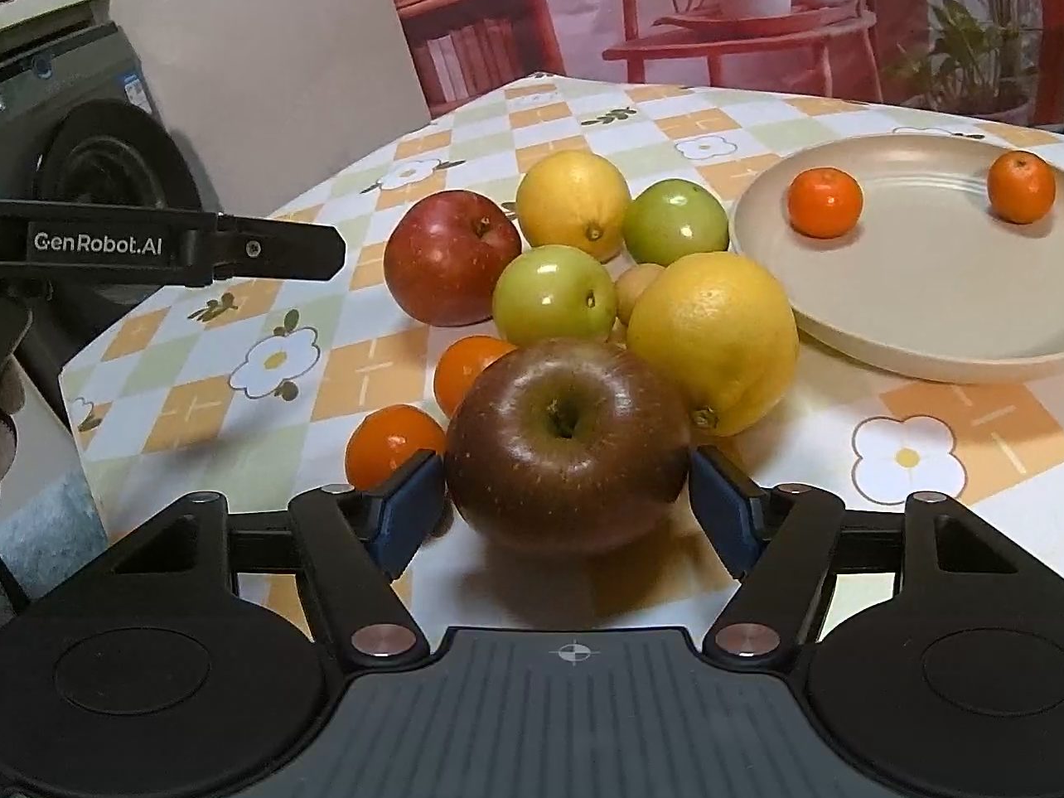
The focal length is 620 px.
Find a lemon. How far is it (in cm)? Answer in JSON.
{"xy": [712, 323], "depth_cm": 17.8}
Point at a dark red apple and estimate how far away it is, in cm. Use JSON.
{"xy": [569, 443], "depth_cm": 12.8}
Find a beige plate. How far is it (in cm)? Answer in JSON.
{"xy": [937, 290], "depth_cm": 22.9}
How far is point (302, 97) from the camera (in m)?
1.150
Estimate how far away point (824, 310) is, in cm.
23.7
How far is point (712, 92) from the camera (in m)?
0.509
